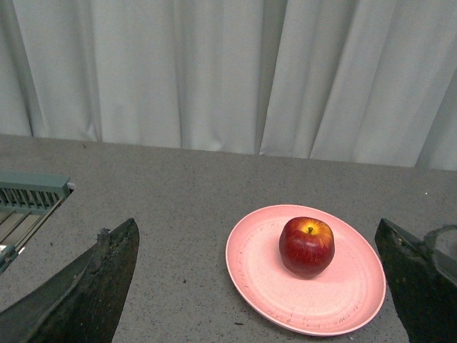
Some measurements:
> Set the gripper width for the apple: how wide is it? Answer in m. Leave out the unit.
0.073
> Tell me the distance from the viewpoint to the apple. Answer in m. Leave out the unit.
0.374
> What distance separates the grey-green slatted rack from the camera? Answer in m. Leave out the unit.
0.596
